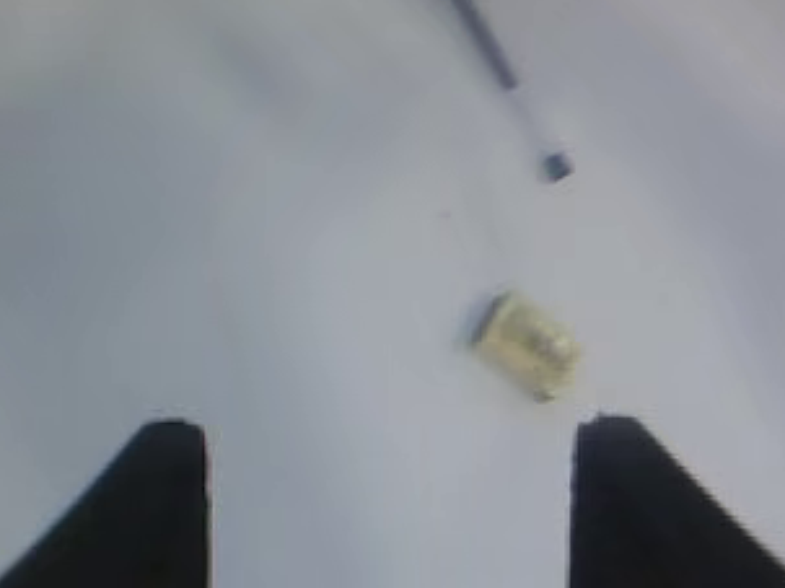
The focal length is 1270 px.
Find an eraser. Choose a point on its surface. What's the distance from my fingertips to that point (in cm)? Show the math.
Where the fingertips would meet: pixel (392, 512), depth ≈ 12.0 cm
Eraser: pixel (527, 345), depth ≈ 42.4 cm
Ahead = object depth - fingertip depth = 42.4 - 12.0 = 30.4 cm
Right of the fingertips ≈ 5.1 cm
Down from the fingertips ≈ 2.5 cm
Total distance = √(ahead² + right² + down²) = √(30.4² + 5.1² + 2.5²) = 30.9 cm
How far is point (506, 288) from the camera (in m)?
0.429
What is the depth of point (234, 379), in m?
0.379
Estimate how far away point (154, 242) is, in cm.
38.2
